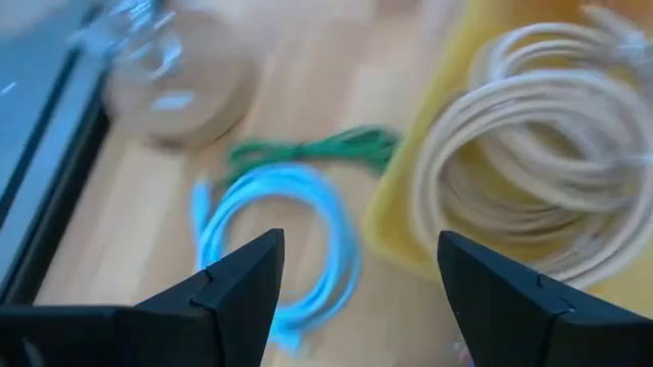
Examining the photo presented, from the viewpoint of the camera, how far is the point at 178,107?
0.991ft

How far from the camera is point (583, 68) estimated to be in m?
0.259

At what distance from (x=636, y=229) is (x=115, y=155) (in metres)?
0.440

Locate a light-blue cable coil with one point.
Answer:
[337, 231]

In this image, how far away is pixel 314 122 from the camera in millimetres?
312

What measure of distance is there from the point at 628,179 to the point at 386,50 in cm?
21.7

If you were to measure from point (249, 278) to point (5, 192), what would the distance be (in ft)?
1.342

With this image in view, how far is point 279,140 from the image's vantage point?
0.313 m

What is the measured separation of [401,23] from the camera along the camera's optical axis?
0.323 m

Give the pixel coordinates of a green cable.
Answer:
(307, 153)

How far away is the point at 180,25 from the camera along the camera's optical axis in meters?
0.324

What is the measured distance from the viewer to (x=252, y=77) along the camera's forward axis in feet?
1.061

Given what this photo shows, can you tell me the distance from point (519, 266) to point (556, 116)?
0.174m

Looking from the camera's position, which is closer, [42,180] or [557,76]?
[557,76]

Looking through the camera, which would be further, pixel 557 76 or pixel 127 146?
pixel 127 146

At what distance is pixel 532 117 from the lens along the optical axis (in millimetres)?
209

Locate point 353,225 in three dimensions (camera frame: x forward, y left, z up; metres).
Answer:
(0.282, -0.020, -0.033)

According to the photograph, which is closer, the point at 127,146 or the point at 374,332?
the point at 374,332

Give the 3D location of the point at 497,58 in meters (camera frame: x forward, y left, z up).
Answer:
(0.230, -0.118, 0.090)
